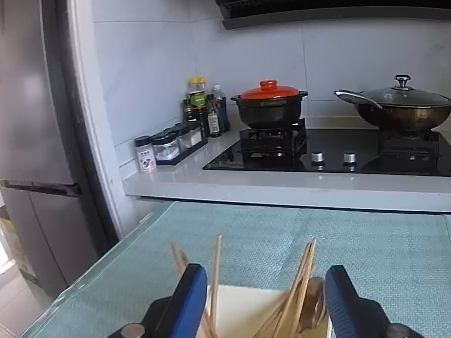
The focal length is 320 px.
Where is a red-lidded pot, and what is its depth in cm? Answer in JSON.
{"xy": [267, 107], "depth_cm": 93.3}
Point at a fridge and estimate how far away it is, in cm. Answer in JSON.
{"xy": [37, 160], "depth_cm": 97.1}
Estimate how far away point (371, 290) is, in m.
0.485
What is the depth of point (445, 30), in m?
0.926
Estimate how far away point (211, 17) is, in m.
1.183
